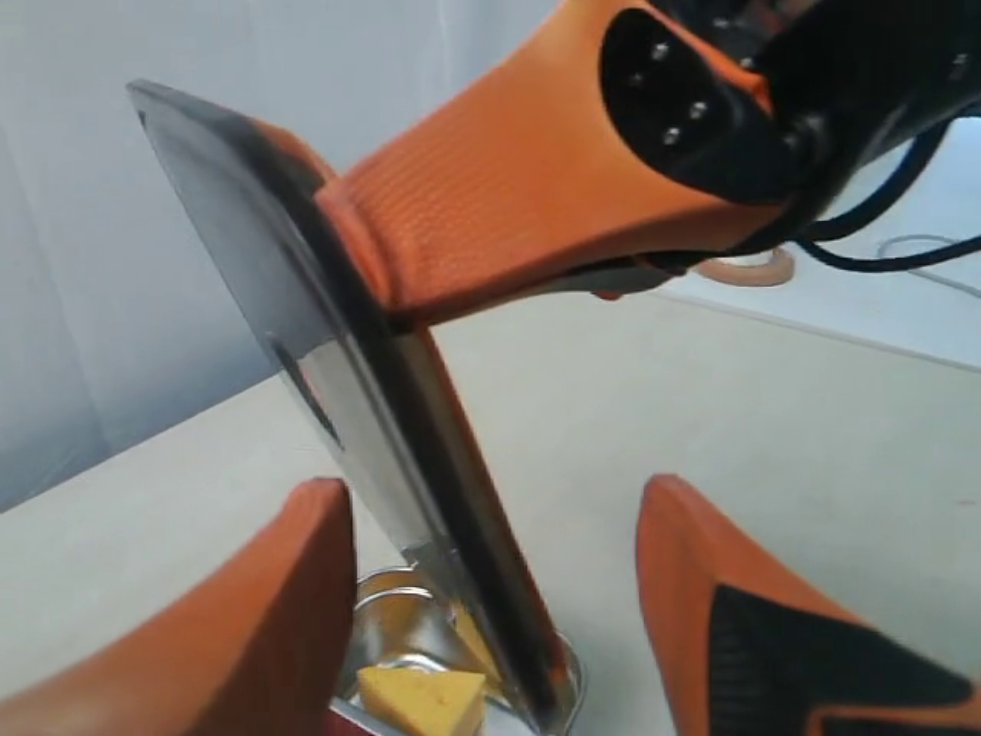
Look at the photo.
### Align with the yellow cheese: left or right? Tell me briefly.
Should be left.

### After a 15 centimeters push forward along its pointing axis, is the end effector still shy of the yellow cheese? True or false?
true

